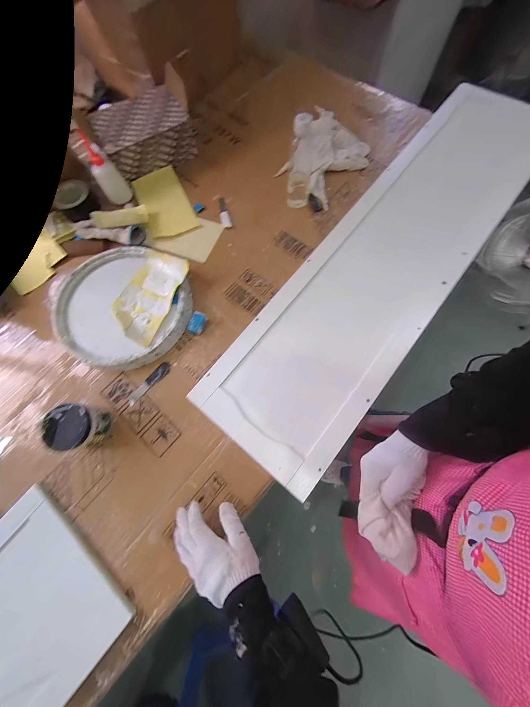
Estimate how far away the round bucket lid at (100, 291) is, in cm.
56.6
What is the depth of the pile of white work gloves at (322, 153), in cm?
67.2
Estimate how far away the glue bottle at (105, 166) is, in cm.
62.8
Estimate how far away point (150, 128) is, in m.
0.619
